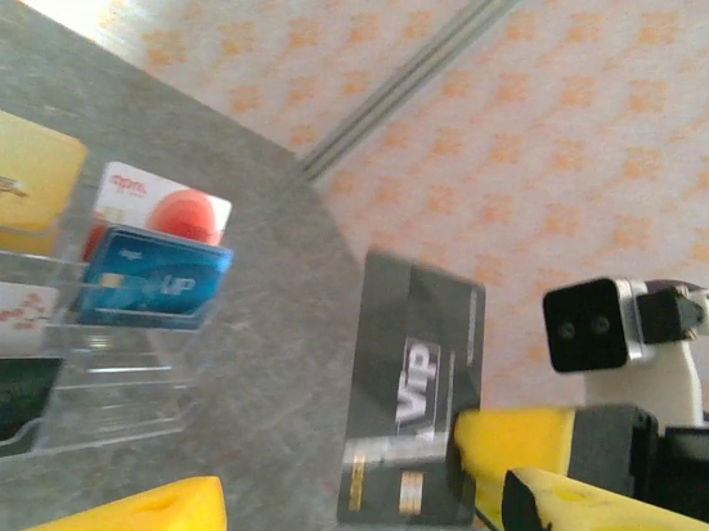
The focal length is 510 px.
Is the thin card near x=3, y=318 sitting left or right of the fingertips? Left.
Fingertips: closer than 10 centimeters to the blue VIP card near x=152, y=279? Yes or no? No.
Tell me how far the end effector's fingertips are from the black VIP card near x=417, y=356. Approx. 7.8 centimeters.
How much approach distance remains between the fingertips and the thin card near x=3, y=318? Approx. 12.7 centimeters.
